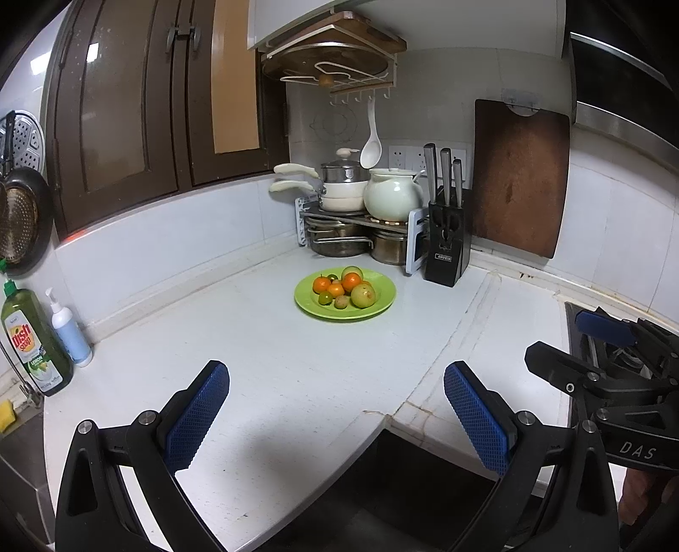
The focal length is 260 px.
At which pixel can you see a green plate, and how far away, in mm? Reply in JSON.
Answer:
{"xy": [384, 302], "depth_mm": 521}

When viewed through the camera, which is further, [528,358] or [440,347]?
[440,347]

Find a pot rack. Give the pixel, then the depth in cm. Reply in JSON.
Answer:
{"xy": [361, 221], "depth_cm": 66.8}

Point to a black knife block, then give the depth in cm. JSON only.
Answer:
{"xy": [448, 246], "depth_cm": 57.1}

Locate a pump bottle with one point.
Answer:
[69,331]

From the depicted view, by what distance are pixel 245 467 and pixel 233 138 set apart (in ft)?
2.64

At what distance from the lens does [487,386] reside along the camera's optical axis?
0.33 metres

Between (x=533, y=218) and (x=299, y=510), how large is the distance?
75.9cm

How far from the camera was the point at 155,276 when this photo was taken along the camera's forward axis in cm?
53.9

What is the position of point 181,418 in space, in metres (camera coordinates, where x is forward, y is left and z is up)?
(0.068, 0.052, -0.044)

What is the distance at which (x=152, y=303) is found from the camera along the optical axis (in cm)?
53.5

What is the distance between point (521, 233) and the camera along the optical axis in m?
0.56

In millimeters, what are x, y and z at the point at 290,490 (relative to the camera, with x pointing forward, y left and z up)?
(221, 50, -222)

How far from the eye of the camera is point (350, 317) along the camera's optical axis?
477mm

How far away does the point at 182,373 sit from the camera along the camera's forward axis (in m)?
0.37

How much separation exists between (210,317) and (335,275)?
0.30 metres

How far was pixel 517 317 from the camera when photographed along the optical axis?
469 millimetres

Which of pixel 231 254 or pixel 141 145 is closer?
pixel 141 145

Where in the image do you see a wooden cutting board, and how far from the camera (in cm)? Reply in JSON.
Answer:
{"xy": [520, 178], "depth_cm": 50.0}

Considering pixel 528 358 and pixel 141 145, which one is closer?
pixel 528 358

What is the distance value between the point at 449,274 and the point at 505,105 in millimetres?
481

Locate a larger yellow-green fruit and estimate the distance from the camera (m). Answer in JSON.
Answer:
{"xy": [363, 295], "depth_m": 0.501}

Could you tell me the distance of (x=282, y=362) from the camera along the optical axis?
40.6cm
